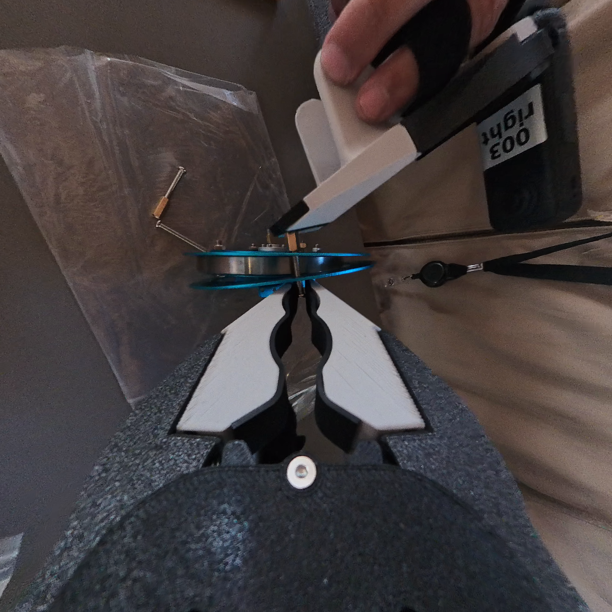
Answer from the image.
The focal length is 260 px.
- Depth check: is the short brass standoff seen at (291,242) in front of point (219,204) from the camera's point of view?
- Yes
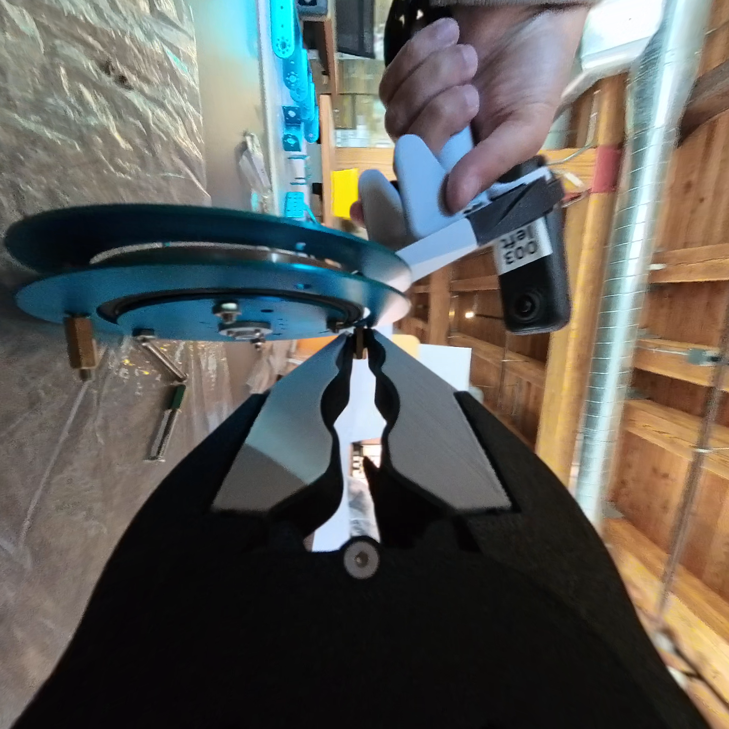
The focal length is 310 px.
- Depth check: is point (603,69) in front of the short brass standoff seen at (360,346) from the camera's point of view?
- No
